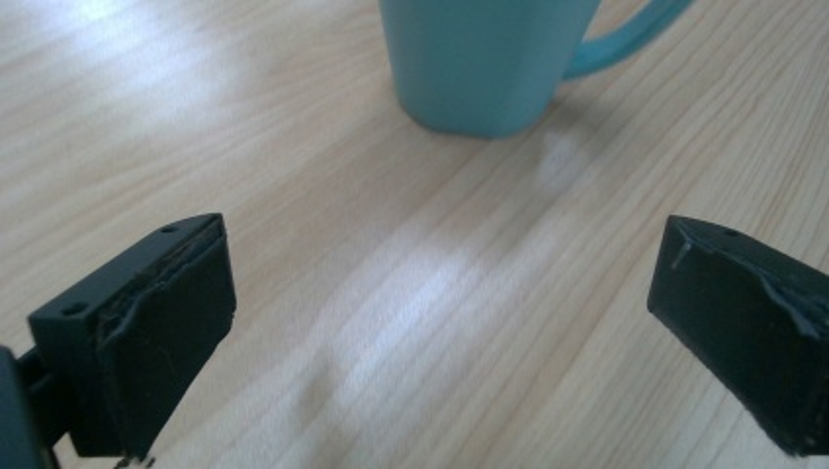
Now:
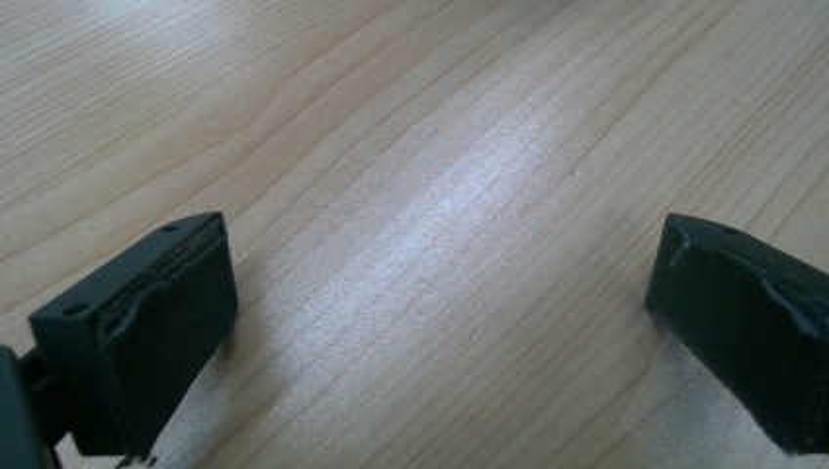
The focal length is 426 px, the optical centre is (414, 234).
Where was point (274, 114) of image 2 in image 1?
[322, 327]
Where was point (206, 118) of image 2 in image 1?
[267, 335]
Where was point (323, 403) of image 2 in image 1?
out of view
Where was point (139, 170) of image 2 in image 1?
[216, 390]
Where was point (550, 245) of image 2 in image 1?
[558, 437]
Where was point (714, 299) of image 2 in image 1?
on the gripper
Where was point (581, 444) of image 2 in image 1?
out of view
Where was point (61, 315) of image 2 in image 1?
on the gripper
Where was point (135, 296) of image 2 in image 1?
on the gripper
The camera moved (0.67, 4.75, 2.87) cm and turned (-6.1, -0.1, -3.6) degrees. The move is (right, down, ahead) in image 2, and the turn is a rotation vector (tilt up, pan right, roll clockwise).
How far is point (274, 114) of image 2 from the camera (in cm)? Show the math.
Same point in image 1: (322, 327)
Lens distortion: small
Without the rotation = (322, 327) rotated by (6.1, 0.1, 3.6) degrees = (320, 275)
Shift in y = 275 - 114 = 161 px
Pixels from centre = 275 - 234 = 41 px
Depth = (focal length × move down - pixels from centre × move ahead) / shift = (426 × 4.75 - 41 × 2.87) / 161 = (2023.5 - 117.67) / 161 = 1905.83 / 161 = 11.8 cm
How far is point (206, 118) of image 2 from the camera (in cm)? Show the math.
Same point in image 1: (267, 335)
Lens distortion: small
Without the rotation = (267, 335) rotated by (6.1, 0.1, 3.6) degrees = (266, 279)
Shift in y = 279 - 118 = 161 px
Pixels from centre = 279 - 234 = 45 px
Depth = (focal length × move down - pixels from centre × move ahead) / shift = (426 × 4.75 - 45 × 2.87) / 161 = (2023.5 - 129.15) / 161 = 1894.35 / 161 = 11.8 cm
